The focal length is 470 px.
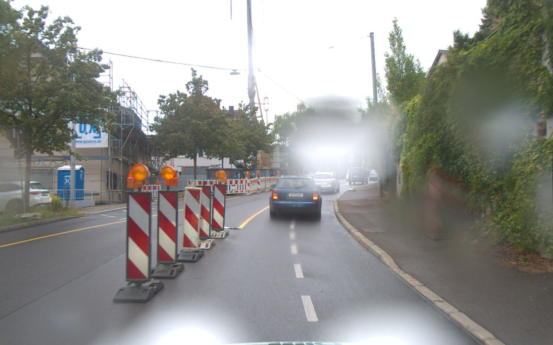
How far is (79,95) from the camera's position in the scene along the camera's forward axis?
15.5 metres

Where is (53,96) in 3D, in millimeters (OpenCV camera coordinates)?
(-7713, -2379, 15772)

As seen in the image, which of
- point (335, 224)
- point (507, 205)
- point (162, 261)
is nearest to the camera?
point (162, 261)

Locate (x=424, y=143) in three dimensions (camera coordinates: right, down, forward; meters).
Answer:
(3.29, -0.58, 10.68)

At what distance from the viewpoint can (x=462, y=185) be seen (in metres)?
9.71

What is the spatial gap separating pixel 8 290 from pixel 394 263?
578 cm

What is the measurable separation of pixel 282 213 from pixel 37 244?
693 cm

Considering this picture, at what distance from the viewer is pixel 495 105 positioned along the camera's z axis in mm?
8490

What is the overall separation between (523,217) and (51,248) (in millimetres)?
8977

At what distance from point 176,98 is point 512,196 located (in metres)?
28.8

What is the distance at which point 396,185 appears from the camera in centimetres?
1912

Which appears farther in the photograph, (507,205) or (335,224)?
(335,224)

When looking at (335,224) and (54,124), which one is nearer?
(335,224)

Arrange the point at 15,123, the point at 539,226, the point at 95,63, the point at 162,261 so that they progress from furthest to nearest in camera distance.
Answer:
the point at 95,63, the point at 15,123, the point at 539,226, the point at 162,261

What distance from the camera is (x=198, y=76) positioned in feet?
112

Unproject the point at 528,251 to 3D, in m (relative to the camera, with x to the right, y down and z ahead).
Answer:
(4.09, 1.29, 7.69)

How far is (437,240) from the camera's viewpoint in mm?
9785

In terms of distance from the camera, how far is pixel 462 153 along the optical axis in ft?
32.3

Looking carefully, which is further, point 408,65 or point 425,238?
point 408,65

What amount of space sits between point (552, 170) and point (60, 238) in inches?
408

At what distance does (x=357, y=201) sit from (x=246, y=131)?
18.5 metres

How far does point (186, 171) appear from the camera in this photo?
51.3 meters

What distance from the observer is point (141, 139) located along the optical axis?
35602mm
